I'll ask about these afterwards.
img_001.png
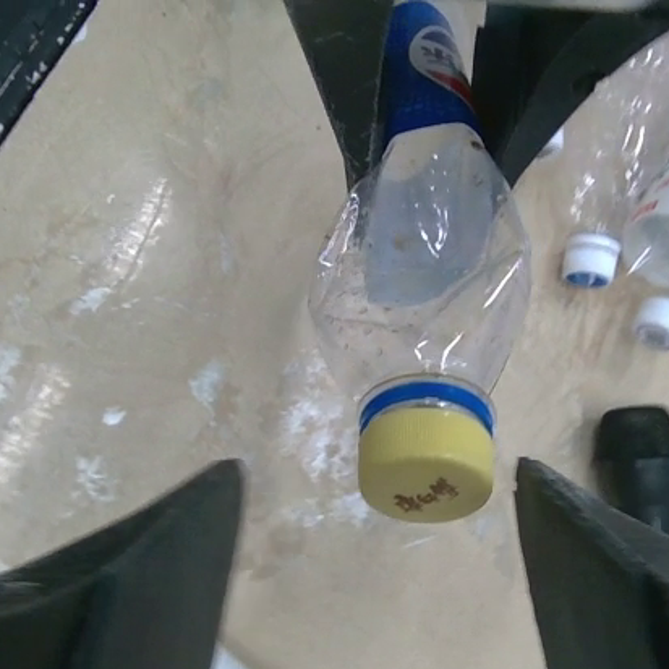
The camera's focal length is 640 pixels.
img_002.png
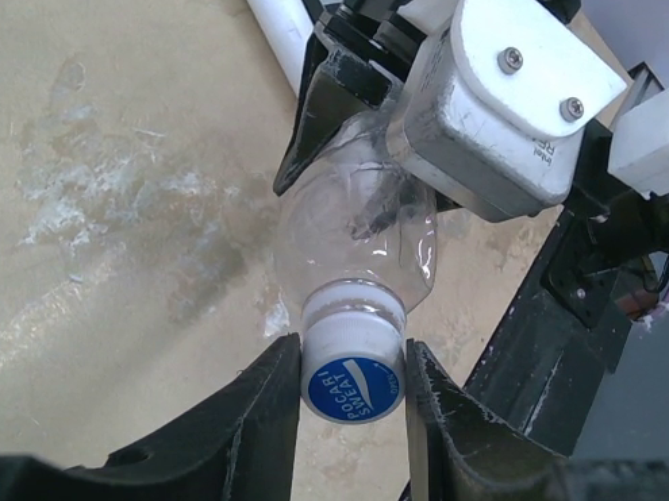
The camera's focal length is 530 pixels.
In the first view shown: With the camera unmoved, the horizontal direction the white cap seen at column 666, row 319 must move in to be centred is left.
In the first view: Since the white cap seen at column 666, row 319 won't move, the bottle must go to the right in the image to meet it.
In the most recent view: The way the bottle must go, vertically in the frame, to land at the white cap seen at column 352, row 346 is down.
